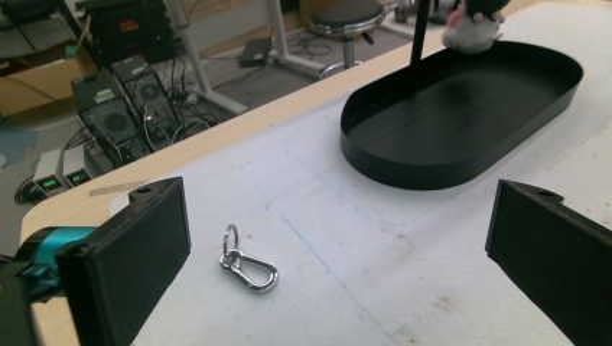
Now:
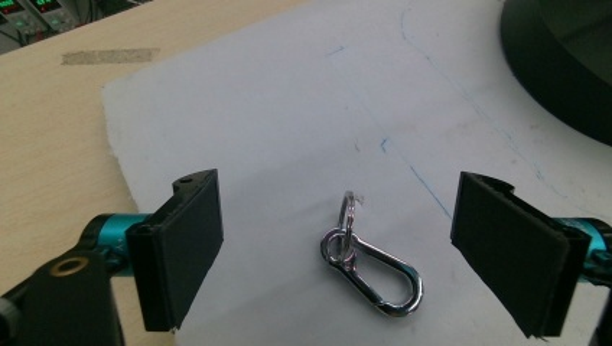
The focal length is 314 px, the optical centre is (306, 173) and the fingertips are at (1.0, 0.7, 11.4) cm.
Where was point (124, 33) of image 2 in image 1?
[128, 175]
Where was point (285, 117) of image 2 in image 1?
[212, 201]
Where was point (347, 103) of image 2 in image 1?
[249, 189]
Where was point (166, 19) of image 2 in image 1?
[155, 163]
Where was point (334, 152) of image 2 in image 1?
[238, 214]
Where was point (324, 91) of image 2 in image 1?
[236, 185]
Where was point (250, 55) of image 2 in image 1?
[197, 173]
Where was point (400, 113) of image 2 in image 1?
[279, 189]
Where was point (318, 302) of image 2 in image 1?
[217, 292]
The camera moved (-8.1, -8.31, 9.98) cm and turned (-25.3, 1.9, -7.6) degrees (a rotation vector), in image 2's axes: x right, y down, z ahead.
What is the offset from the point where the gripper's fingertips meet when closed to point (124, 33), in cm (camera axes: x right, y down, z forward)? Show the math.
Same point in image 1: (128, 175)
Lens distortion: small
Corrected for the turn = (128, 175) rotated by (25.3, -1.9, 7.6) degrees = (102, -4)
Shift in y = -4 - 33 = -37 px
Pixels from centre = -4 - 173 = -177 px
Depth = (focal length * move down - pixels from centre * move ahead) / shift = (314 * (-8.31) - (-177) * 9.98) / (-37) = (-2609.34 - (-1766.46)) / (-37) = -842.88 / (-37) = 22.8 cm
Right of the camera: about -13.4 cm
Down from the camera: about -10.2 cm
Offset = (right, down, depth) - fingertips = (-13.4, -10.2, 22.8) - (1.0, 0.7, 11.4) = (-14.4, -10.9, 11.4) cm
Would the fingertips close on that exact spot? no
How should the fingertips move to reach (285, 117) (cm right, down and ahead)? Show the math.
Same point in image 1: (212, 201)
Lens distortion: small
Corrected for the turn = (212, 201) rotated by (25.3, -1.9, 7.6) degrees = (200, 42)
Shift in x = 200 - 285 = -85 px
Pixels from centre = 200 - 306 = -106 px
Depth = (focal length * move right - pixels from centre * move ahead) / shift = (314 * (-8.1) - (-106) * 9.98) / (-85) = (-2543.4 - (-1057.88)) / (-85) = -1485.52 / (-85) = 17.5 cm
Right of the camera = (x - centre x) * depth / focal length = (285 - 306) * 17.5 / 314 = -1.2 cm
Down from the camera = (y - centre y) * depth / focal length = (117 - 173) * 17.5 / 314 = -3.1 cm
Offset = (right, down, depth) - fingertips = (-1.2, -3.1, 17.5) - (1.0, 0.7, 11.4) = (-2.2, -3.8, 6.1) cm
Would the fingertips close on that exact spot? no
